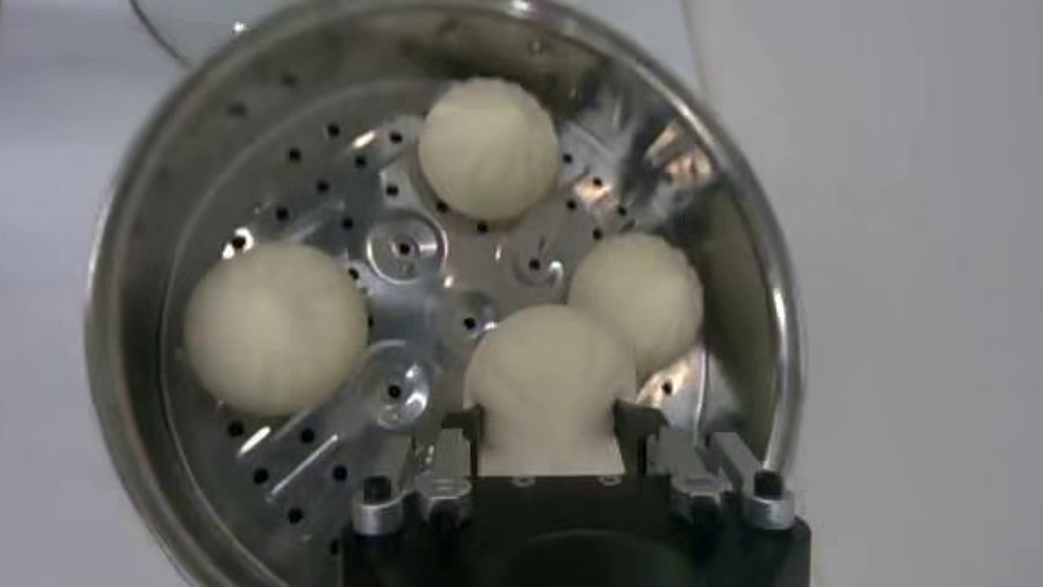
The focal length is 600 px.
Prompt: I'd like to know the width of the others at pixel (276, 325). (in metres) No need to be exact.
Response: 0.07 metres.

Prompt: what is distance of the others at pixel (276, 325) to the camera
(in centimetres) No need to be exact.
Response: 23 centimetres.

